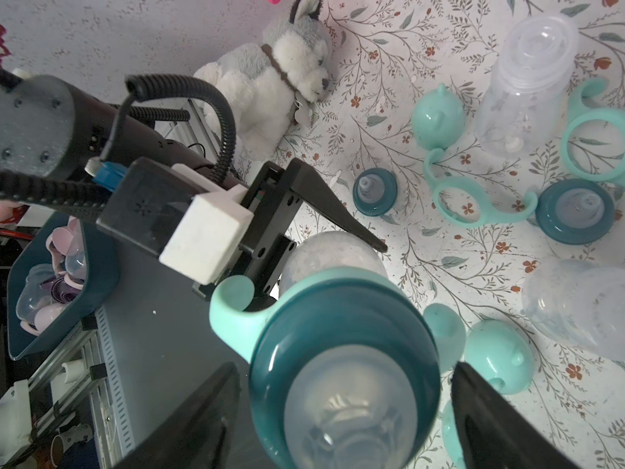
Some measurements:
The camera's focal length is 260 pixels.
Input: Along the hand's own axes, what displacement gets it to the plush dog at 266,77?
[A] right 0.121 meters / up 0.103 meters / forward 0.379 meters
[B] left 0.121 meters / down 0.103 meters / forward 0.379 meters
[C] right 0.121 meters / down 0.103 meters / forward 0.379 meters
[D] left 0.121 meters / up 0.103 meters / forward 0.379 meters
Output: [D] left 0.121 meters / up 0.103 meters / forward 0.379 meters
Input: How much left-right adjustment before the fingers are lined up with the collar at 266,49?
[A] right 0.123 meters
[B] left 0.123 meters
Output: [B] left 0.123 meters
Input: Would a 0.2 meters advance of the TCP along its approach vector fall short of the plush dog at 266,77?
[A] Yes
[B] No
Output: [A] Yes
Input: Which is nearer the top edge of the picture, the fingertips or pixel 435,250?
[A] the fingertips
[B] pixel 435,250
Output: [B] pixel 435,250
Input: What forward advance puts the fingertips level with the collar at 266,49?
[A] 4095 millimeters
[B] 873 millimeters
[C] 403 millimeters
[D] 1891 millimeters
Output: [C] 403 millimeters
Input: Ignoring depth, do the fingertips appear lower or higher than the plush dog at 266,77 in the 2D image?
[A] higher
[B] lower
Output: [B] lower
